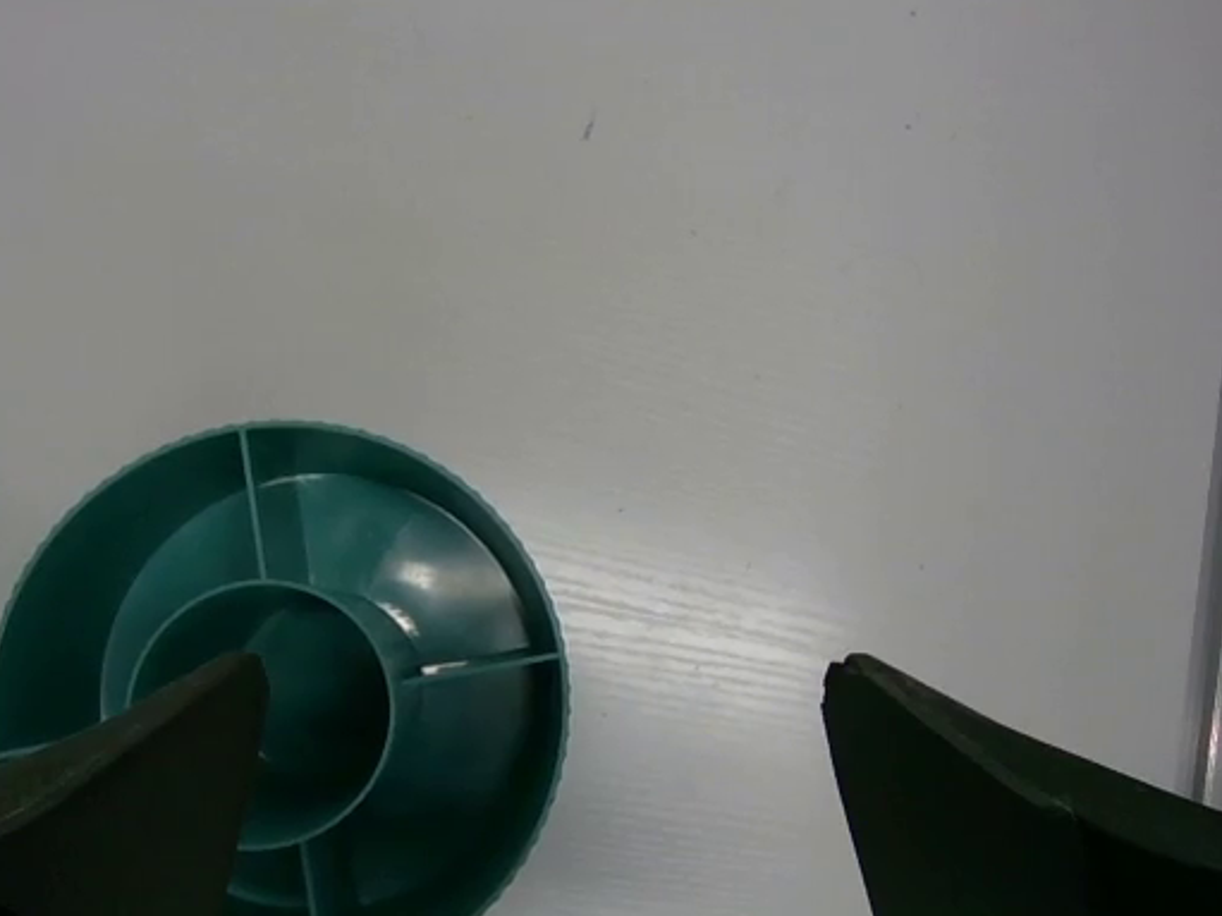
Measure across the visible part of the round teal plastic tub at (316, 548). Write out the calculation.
Real size: about 14.9 cm
Edge pixels: (99, 488), (491, 897)
Apparent size = sqrt((491 - 99)^2 + (897 - 488)^2) = 567 px
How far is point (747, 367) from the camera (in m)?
0.359
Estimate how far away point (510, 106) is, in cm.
36.1
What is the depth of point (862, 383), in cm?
36.3
